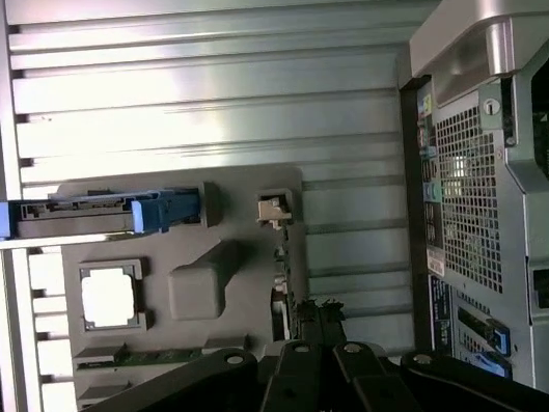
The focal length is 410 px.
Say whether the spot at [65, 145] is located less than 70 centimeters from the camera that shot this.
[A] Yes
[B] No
[A]
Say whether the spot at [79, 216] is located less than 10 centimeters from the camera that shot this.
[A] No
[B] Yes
[A]
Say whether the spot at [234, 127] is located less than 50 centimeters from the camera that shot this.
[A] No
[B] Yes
[B]
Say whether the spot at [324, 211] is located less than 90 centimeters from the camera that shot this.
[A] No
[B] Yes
[B]
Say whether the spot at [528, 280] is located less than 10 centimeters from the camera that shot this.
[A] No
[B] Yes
[A]
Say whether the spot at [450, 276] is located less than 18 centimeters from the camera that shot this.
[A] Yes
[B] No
[B]
